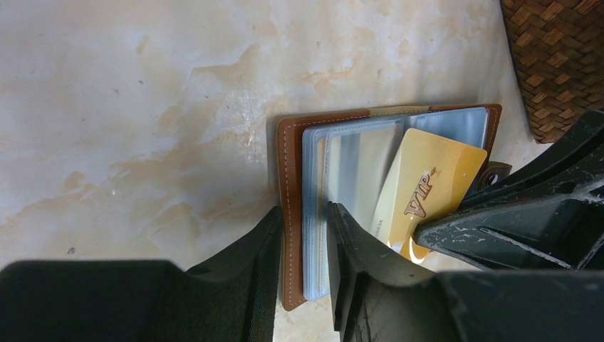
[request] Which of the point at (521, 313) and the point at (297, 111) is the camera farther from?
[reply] the point at (297, 111)
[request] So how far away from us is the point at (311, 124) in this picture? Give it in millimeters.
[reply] ~143mm
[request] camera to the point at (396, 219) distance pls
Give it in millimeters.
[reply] ~185mm
